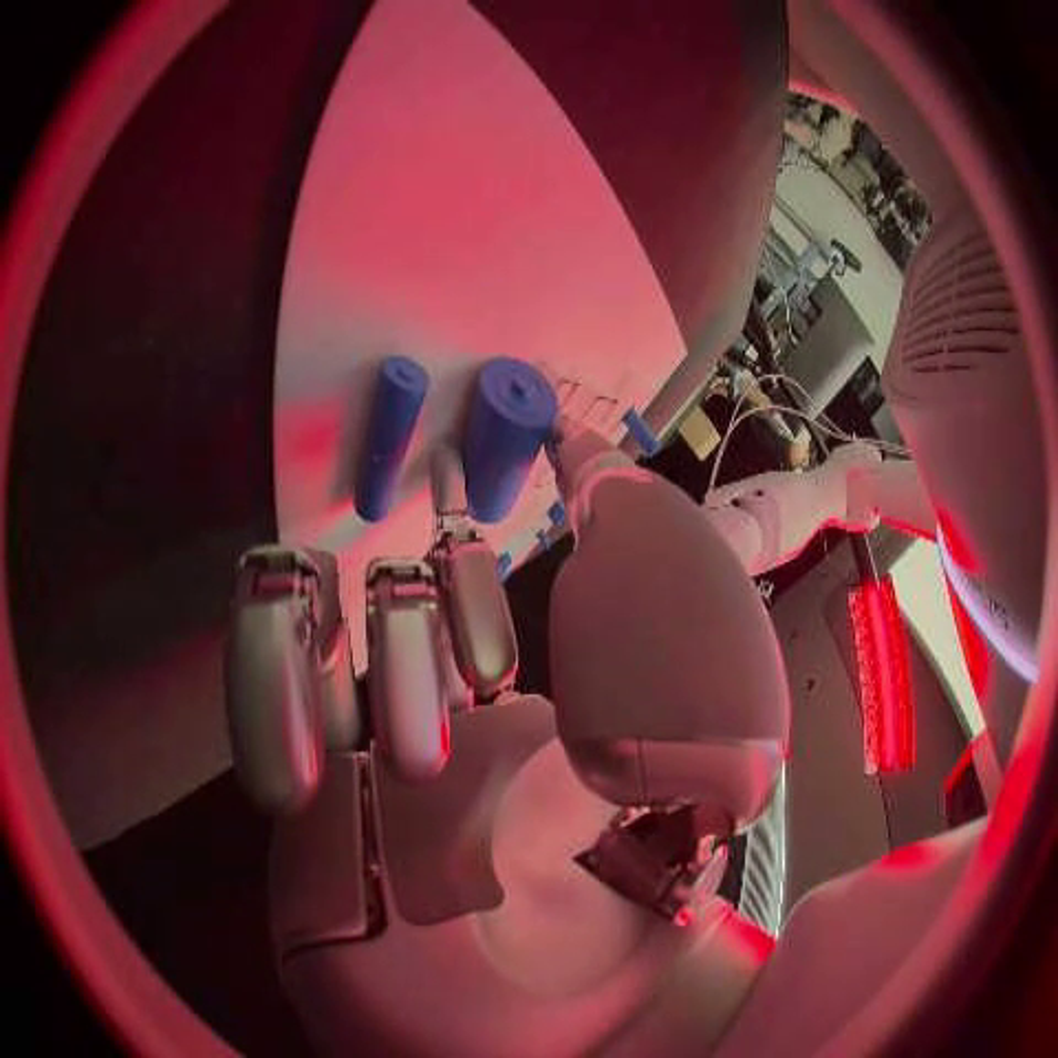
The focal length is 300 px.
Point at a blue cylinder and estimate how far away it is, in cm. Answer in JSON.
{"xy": [402, 384], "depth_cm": 7.2}
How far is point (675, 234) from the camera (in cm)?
12.1
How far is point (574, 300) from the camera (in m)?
0.115
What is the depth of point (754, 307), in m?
0.471
